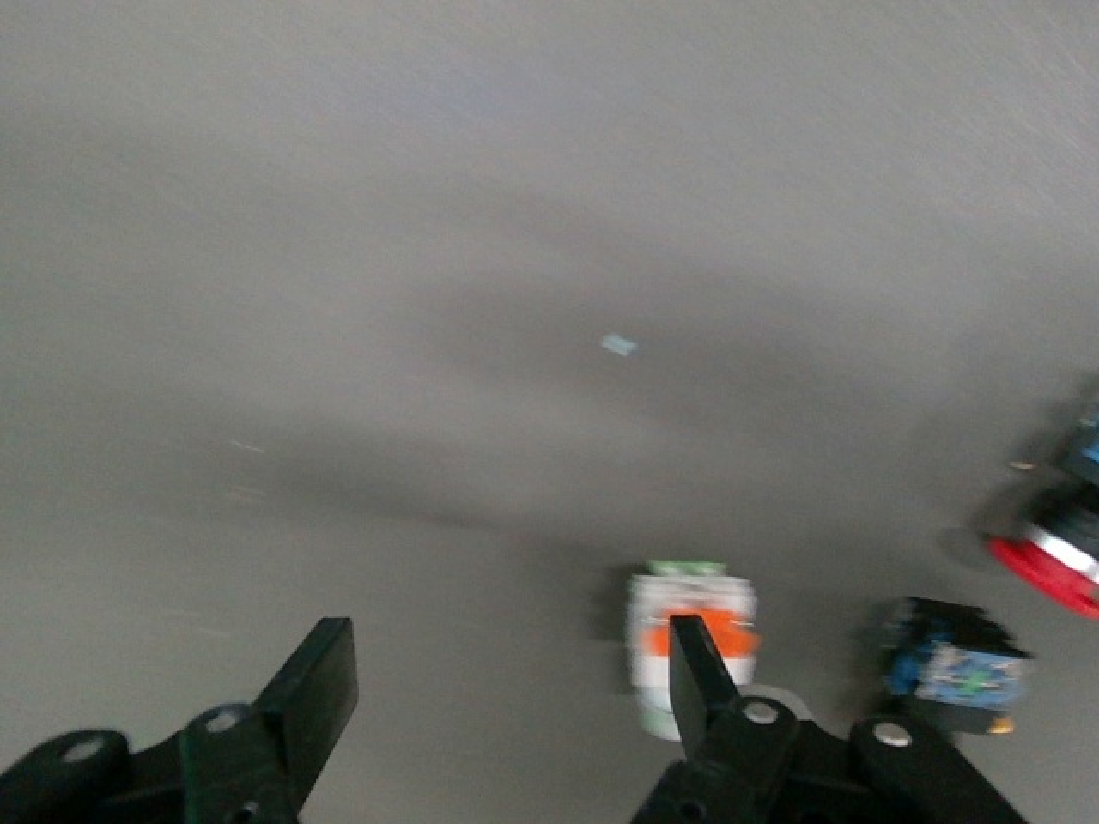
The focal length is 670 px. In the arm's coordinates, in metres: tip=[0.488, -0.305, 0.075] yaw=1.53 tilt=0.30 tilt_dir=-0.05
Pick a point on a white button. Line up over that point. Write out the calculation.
White button: pixel (696, 594)
Going straight down, the gripper lands at: (525, 507)
Error right in the picture ≈ 0.059 m
Error up in the picture ≈ -0.024 m
Picture right, in the arm's axes = (cos(yaw), sin(yaw)) = (cos(1.53), sin(1.53)) = (0.041, 0.999)
Picture up, in the arm's axes = (-sin(yaw), cos(yaw)) = (-0.999, 0.041)
Move = error right · picture right + error up · picture up = 0.059 · (0.041, 0.999) + (-0.024) · (-0.999, 0.041) = (0.026, 0.058) m
Target = tip + move = (0.488, -0.305) + (0.026, 0.058) = (0.514, -0.247) m
Distance to move = √(0.026² + 0.058²) = 0.064 m
Lined up to begin with (within 0.02 m)? 0.064 ≥ 0.02, so no
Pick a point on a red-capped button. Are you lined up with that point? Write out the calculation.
Red-capped button: pixel (1043, 560)
Going straight down, the gripper lands at: (525, 507)
Error right in the picture ≈ 0.181 m
Error up in the picture ≈ -0.017 m
Picture right, in the arm's axes = (cos(yaw), sin(yaw)) = (cos(1.53), sin(1.53)) = (0.041, 0.999)
Picture up, in the arm's axes = (-sin(yaw), cos(yaw)) = (-0.999, 0.041)
Move = error right · picture right + error up · picture up = 0.181 · (0.041, 0.999) + (-0.017) · (-0.999, 0.041) = (0.024, 0.180) m
Target = tip + move = (0.488, -0.305) + (0.024, 0.180) = (0.512, -0.125) m
Distance to move = √(0.024² + 0.180²) = 0.182 m
Lined up (within 0.02 m)? 0.182 ≥ 0.02, so no
